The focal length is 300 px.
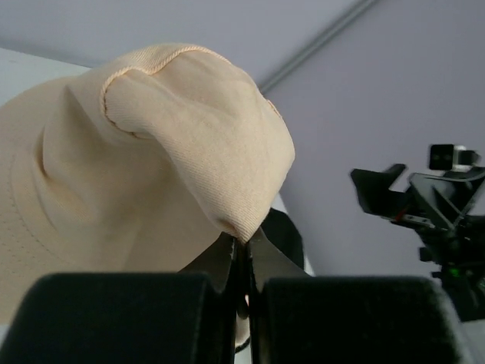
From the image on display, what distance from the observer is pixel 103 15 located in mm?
543

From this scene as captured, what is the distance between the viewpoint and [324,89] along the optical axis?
0.887 metres

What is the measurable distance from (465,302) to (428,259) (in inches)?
2.79

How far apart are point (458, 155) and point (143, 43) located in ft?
2.045

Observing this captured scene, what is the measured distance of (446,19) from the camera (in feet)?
2.275

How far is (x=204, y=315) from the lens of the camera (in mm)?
40

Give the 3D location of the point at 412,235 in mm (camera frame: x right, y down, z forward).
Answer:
(445, 140, 777)

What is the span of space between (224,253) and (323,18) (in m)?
0.879

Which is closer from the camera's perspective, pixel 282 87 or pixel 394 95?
pixel 394 95

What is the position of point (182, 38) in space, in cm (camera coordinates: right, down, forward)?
(-13.5, -32.1, 67.4)

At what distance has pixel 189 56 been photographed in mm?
132

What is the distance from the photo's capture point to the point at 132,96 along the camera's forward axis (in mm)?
112

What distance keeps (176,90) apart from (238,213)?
57 mm

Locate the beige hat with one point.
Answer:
(152, 159)

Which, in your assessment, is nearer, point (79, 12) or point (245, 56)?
point (79, 12)

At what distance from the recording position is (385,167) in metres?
0.801

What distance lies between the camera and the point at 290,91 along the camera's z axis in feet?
3.128
